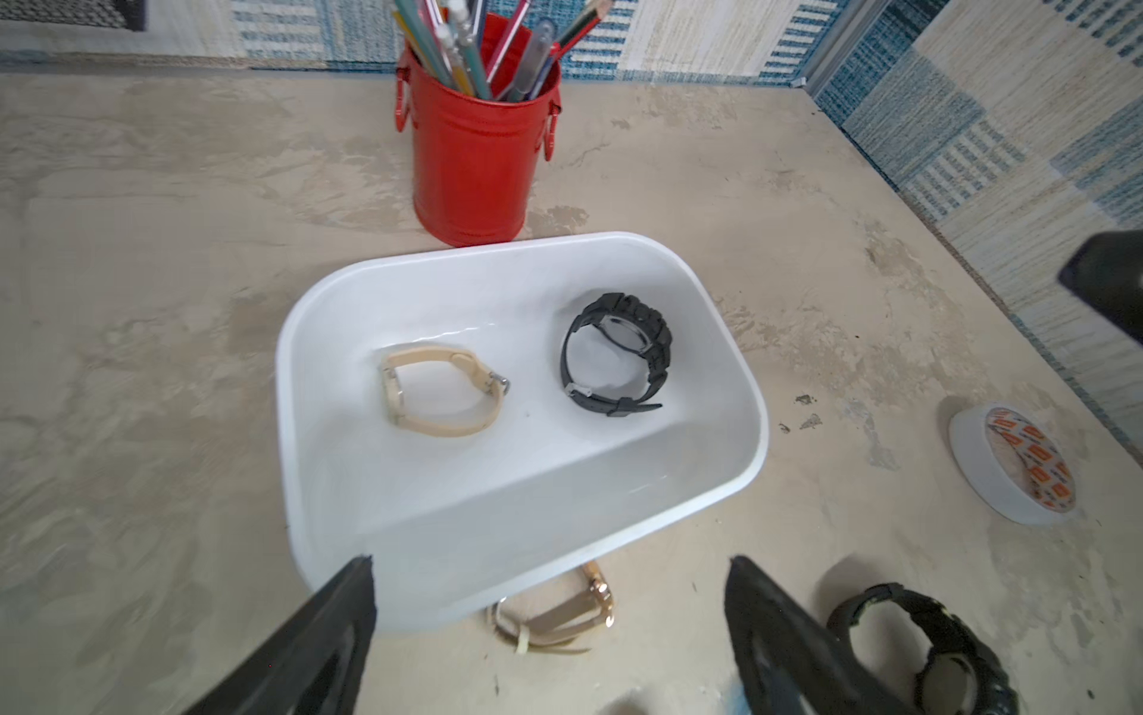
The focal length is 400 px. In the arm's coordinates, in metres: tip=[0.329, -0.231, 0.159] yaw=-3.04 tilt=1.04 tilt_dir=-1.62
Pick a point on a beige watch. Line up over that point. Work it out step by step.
Beige watch: pixel (392, 397)
Where the gripper would land: (508, 587)
Error right in the image ~ -0.065 m
Error up in the image ~ 0.091 m
Image right, in the arm's axes = (cos(yaw), sin(yaw)) = (cos(-3.04), sin(-3.04)) = (-0.995, -0.101)
Image up, in the arm's axes = (-sin(yaw), cos(yaw)) = (0.101, -0.995)
Move = error right * image right + error up * image up = -0.065 * (-0.995, -0.101) + 0.091 * (0.101, -0.995) = (0.074, -0.084) m
New position = tip + move = (0.329, -0.231) + (0.074, -0.084) = (0.403, -0.315) m
Distance to move = sqrt(0.074**2 + (-0.084)**2) = 0.112 m
Lined up already (within 0.02 m)? 0.112 >= 0.02, so no
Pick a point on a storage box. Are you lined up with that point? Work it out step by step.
Storage box: pixel (495, 495)
Where the gripper would land: (508, 587)
Error right in the image ~ -0.001 m
Error up in the image ~ 0.045 m
Image right, in the arm's axes = (cos(yaw), sin(yaw)) = (cos(-3.04), sin(-3.04)) = (-0.995, -0.101)
Image up, in the arm's axes = (-sin(yaw), cos(yaw)) = (0.101, -0.995)
Move = error right * image right + error up * image up = -0.001 * (-0.995, -0.101) + 0.045 * (0.101, -0.995) = (0.006, -0.045) m
New position = tip + move = (0.329, -0.231) + (0.006, -0.045) = (0.335, -0.276) m
Distance to move = sqrt(0.006**2 + (-0.045)**2) = 0.045 m
Lined up (within 0.02 m)? 0.045 >= 0.02, so no
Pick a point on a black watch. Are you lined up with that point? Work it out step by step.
Black watch: pixel (643, 322)
Where the gripper would land: (508, 587)
Error right in the image ~ 0.085 m
Error up in the image ~ 0.145 m
Image right, in the arm's axes = (cos(yaw), sin(yaw)) = (cos(-3.04), sin(-3.04)) = (-0.995, -0.101)
Image up, in the arm's axes = (-sin(yaw), cos(yaw)) = (0.101, -0.995)
Move = error right * image right + error up * image up = 0.085 * (-0.995, -0.101) + 0.145 * (0.101, -0.995) = (-0.070, -0.153) m
New position = tip + move = (0.329, -0.231) + (-0.070, -0.153) = (0.259, -0.384) m
Distance to move = sqrt((-0.070)**2 + (-0.153)**2) = 0.168 m
Lined up (within 0.02 m)? 0.168 >= 0.02, so no
